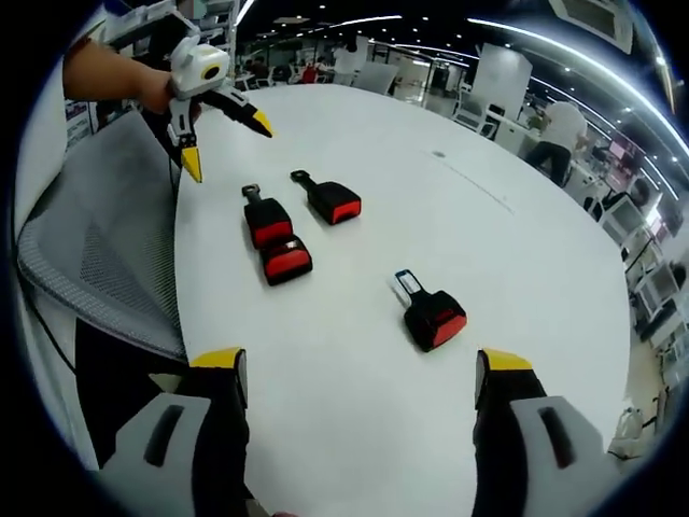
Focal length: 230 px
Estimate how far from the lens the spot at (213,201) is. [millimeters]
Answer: around 322 mm
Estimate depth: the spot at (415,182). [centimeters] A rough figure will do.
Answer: around 44 cm
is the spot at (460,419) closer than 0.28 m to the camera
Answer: yep
